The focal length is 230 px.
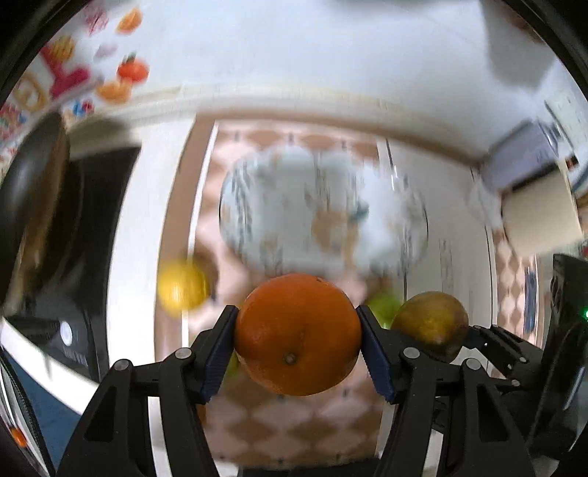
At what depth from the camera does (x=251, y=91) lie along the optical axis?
0.29 metres

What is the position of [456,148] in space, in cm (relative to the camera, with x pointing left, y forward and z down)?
(-34.7, 35.7, -21.7)

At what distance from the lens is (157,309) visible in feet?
0.78

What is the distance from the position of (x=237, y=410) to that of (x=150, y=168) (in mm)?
366

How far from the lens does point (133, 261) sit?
249mm

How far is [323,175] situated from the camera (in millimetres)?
297

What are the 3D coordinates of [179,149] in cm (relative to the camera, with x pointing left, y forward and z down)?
(18.2, 29.6, -15.7)

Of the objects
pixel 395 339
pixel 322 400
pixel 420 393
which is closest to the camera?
pixel 420 393

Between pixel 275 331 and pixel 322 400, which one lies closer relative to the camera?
pixel 275 331

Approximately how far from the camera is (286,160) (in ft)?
0.94

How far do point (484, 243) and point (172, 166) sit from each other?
22.21 inches

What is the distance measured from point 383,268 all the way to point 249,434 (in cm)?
27.6

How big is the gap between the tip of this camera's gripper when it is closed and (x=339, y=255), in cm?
15.3

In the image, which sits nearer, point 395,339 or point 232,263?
point 395,339

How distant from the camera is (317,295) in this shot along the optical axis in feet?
0.31

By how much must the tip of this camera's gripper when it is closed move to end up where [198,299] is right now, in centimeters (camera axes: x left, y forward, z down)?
(10.2, 8.8, 1.9)

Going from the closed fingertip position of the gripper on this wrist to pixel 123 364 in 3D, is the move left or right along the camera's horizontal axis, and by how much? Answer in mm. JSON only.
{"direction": "left", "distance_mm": 65}

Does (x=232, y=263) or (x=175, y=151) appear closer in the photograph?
(x=232, y=263)

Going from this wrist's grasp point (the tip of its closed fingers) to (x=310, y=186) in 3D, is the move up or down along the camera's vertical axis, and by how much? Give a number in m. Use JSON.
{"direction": "up", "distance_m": 0.119}

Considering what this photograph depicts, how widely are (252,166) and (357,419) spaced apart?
1.212 feet

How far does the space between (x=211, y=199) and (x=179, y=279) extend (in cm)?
12.4

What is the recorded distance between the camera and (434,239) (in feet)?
1.01

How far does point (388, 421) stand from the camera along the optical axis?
0.23m

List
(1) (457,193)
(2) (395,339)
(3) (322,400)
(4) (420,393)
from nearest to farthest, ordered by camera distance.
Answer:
(4) (420,393), (2) (395,339), (3) (322,400), (1) (457,193)

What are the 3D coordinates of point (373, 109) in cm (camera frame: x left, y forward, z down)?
(-13.0, 30.9, -23.4)

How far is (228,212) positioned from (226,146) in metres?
0.12

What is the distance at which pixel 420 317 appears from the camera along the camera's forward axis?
0.395ft
